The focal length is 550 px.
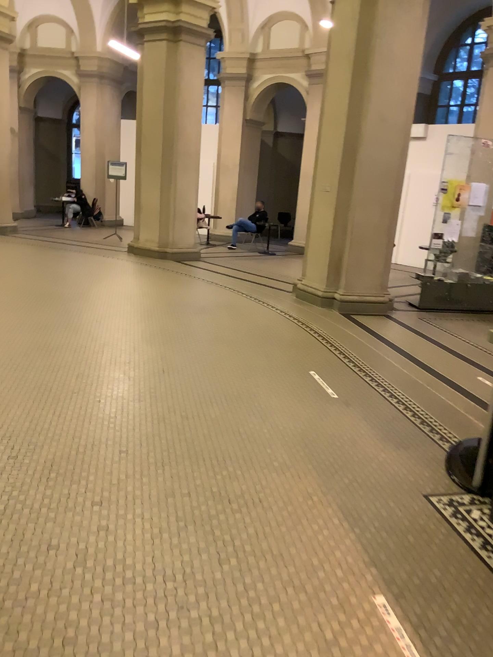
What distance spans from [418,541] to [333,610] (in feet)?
2.18

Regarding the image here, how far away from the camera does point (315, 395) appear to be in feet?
13.9

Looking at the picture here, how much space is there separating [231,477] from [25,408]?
1518mm

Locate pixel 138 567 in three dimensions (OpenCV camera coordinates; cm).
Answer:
(-43, 100, 222)

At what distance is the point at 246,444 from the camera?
3.35 metres

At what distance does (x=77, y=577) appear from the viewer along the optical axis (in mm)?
2139

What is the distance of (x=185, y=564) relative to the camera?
226 cm

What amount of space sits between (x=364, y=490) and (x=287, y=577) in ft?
2.79

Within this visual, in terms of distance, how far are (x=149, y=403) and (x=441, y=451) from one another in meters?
1.98

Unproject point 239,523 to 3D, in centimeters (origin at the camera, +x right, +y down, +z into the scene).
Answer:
(-3, 95, 257)

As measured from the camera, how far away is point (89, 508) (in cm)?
258

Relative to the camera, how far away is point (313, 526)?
2.59 m

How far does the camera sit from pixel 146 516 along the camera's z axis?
2.56 m

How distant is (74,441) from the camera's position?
3189 millimetres

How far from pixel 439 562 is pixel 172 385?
7.65 feet

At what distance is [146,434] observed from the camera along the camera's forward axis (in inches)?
132

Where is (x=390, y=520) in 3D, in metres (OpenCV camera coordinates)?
(0.71, 0.98, 2.69)
